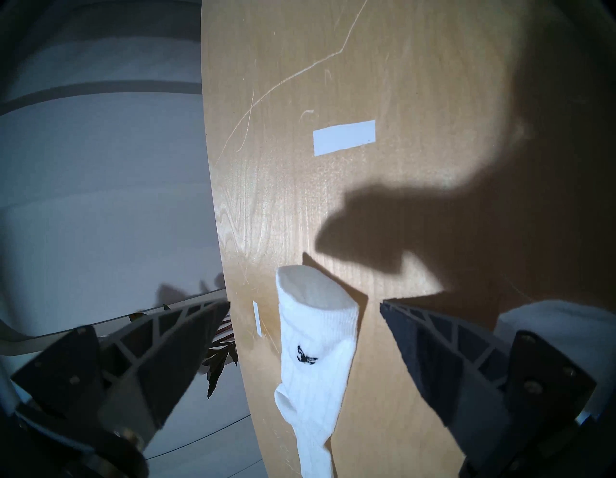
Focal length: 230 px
The small white paper strip seen at (343, 137) has a width of 1.3 cm.
From where the picture was taken, the small white paper strip seen at (343, 137) is about 12.0 cm away.
